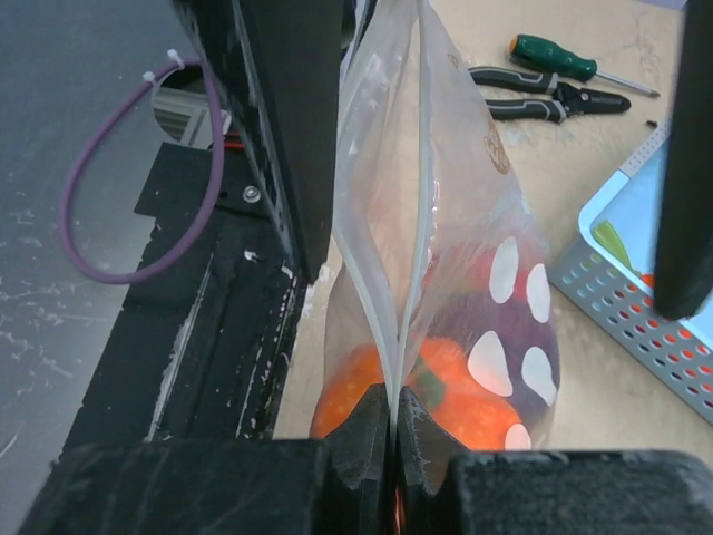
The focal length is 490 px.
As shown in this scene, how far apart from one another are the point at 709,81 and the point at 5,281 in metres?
0.410

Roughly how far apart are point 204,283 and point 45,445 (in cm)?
13.7

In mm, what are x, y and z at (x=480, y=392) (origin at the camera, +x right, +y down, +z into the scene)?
(47, 47, 178)

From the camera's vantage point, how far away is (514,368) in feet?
0.643

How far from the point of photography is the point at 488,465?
0.108ft

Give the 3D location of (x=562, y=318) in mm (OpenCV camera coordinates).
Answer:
(163, 40, 370)

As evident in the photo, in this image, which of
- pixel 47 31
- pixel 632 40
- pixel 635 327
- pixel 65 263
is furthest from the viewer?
pixel 632 40

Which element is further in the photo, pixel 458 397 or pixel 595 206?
pixel 595 206

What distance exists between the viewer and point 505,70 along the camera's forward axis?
45.2 centimetres

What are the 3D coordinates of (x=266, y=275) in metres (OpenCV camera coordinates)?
(-0.066, 0.006, 0.368)

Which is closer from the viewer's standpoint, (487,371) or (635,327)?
(487,371)

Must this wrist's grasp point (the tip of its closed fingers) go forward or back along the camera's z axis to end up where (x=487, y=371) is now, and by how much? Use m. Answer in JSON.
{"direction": "forward", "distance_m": 0.040}

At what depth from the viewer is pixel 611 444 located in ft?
1.101

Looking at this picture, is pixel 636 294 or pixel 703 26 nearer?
pixel 703 26

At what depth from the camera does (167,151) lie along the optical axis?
15.76 inches

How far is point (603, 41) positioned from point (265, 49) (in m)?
0.538

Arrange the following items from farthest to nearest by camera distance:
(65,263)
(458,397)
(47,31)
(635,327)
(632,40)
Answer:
(632,40), (47,31), (65,263), (635,327), (458,397)

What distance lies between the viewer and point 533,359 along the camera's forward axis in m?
0.207

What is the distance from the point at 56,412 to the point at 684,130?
36.4 cm

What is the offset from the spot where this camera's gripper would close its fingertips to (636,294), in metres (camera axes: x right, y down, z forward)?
(0.175, -0.020, 0.158)

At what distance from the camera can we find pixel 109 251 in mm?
366

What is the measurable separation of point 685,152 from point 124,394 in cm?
33.7

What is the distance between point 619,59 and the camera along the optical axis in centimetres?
48.6

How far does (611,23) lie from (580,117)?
0.147 meters

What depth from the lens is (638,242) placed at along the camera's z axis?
1.300 feet

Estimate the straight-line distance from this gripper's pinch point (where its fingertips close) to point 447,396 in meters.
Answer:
0.034

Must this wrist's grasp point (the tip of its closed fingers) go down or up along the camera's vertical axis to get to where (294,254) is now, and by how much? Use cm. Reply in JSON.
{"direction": "up", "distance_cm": 4.1}
